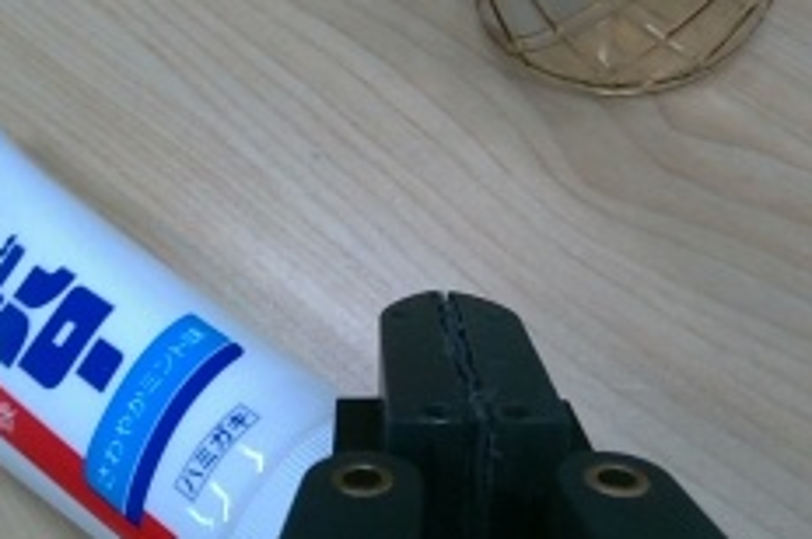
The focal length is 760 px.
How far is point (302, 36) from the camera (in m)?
0.200
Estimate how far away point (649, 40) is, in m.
0.165
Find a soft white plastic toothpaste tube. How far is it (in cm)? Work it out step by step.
Location: (68, 362)
Edges: (9, 470), (166, 269)
Span in pixels = sqrt((166 - 9)**2 + (470 - 269)**2) = 255 px
True span ~ 4.7 cm
Depth = focal length * true span / span in pixels = 760 * 4.7 / 255 = 14.0 cm
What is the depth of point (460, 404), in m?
0.082
